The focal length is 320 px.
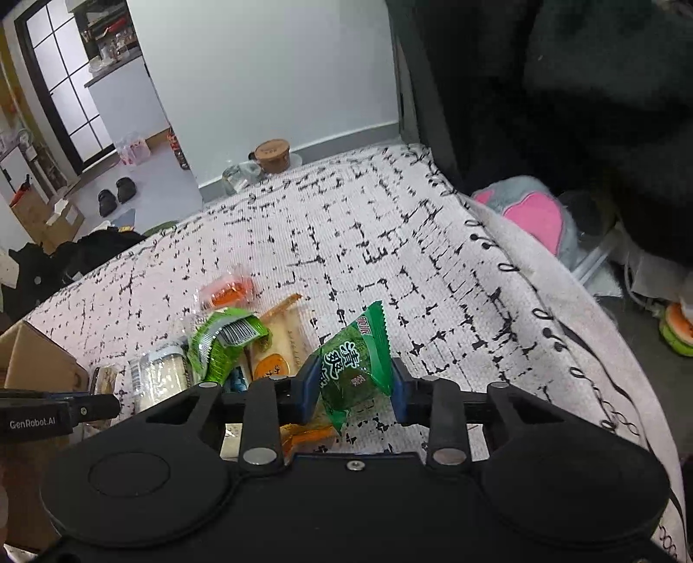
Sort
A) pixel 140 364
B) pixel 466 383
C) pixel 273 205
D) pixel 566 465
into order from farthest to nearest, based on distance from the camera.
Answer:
pixel 273 205 > pixel 140 364 > pixel 466 383 > pixel 566 465

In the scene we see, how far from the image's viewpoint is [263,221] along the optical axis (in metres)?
0.32

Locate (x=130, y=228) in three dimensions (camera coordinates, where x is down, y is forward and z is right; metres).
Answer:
(-0.264, 1.226, -1.044)

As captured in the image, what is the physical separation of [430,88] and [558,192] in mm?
140

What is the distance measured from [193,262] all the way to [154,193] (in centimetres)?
147.8

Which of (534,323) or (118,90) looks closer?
(534,323)

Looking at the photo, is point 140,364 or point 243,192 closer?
point 140,364

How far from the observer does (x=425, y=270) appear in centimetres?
23.1

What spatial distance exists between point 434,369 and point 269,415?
138mm

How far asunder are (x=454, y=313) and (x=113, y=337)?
1.064 feet

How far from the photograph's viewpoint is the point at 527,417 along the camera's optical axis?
7.3cm

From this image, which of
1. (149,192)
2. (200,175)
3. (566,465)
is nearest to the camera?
(566,465)

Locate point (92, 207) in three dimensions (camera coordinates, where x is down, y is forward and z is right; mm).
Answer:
(-503, 1539, -1704)

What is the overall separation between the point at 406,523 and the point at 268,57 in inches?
51.17

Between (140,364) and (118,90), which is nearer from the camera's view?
(140,364)

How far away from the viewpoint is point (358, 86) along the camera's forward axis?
113.5 centimetres

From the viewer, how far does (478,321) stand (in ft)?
0.63

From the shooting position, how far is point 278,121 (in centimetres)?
115.1

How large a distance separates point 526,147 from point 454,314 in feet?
0.50

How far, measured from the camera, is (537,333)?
154 mm

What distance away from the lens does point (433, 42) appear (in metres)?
0.20

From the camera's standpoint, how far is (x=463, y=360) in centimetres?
18.6

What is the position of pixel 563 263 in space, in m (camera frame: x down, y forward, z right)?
(-0.017, 0.208, 0.156)
